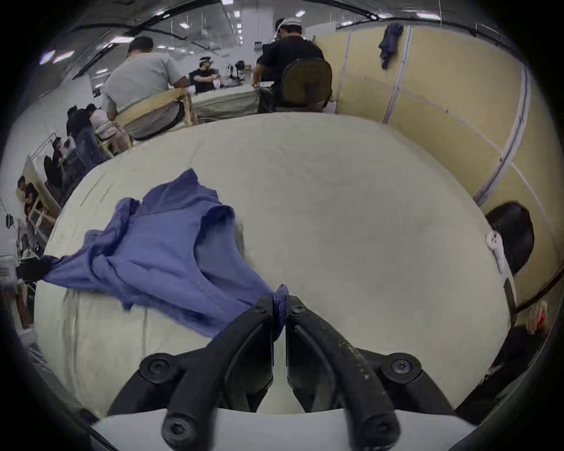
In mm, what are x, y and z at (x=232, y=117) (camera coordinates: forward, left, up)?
(1600, 563, 1243)

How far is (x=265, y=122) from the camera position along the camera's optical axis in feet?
2.131

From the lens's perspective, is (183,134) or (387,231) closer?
(387,231)

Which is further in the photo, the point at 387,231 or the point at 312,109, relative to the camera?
the point at 312,109

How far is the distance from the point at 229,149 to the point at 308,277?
45.9cm

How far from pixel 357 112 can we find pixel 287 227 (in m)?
2.029

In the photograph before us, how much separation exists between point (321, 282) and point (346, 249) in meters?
0.078

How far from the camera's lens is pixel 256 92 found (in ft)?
4.645

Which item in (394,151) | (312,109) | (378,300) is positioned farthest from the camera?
(312,109)

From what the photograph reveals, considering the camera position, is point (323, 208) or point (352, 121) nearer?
point (323, 208)

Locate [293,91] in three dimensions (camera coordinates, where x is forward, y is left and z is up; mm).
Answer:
(1019, -91, 1040)

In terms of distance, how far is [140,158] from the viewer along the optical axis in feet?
1.757

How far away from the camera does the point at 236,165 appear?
1.415 ft

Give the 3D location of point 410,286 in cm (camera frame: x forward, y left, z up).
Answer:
(22.4, -22.5, -10.6)

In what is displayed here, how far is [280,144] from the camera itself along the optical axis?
50.4cm

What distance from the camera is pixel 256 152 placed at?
47.4 centimetres

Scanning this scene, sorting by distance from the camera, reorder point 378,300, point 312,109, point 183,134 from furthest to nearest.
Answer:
point 312,109, point 183,134, point 378,300

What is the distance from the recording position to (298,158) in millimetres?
451

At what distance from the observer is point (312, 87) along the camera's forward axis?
3.319ft

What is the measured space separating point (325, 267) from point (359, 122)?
860 mm

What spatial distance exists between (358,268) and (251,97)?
6.425 feet

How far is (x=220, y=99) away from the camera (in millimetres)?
1389

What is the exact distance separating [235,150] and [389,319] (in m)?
0.574
